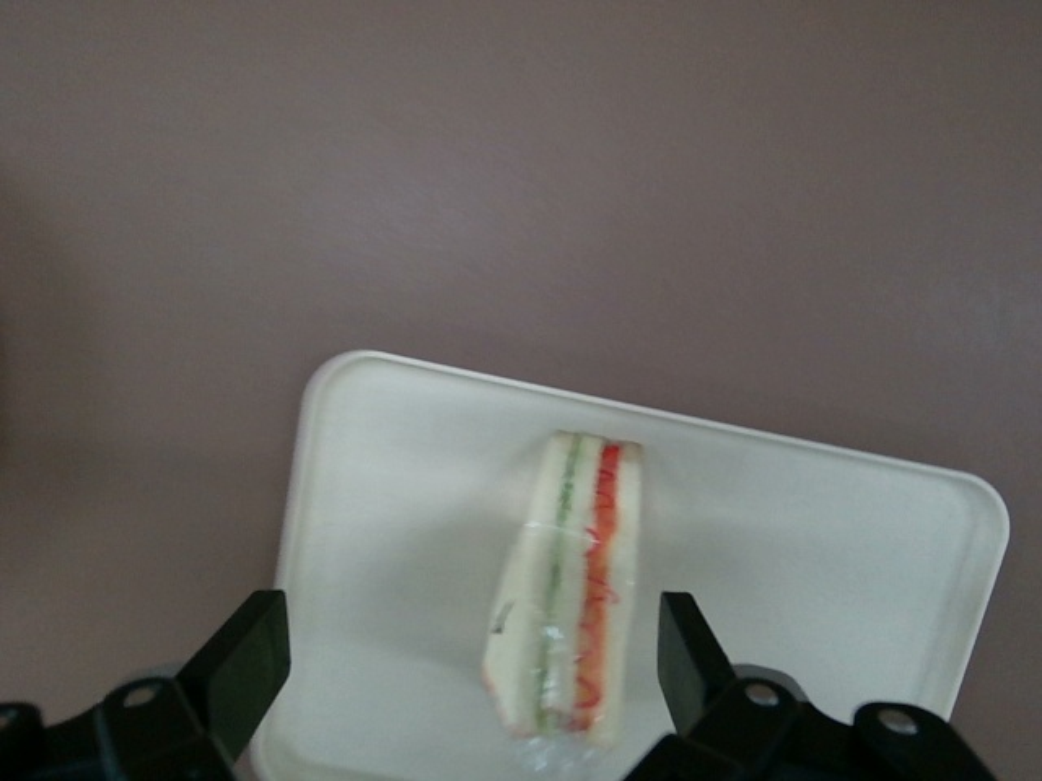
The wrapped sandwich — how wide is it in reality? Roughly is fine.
approximately 63 mm
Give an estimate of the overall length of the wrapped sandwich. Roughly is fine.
approximately 141 mm
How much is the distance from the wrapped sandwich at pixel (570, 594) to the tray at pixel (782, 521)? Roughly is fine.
approximately 137 mm
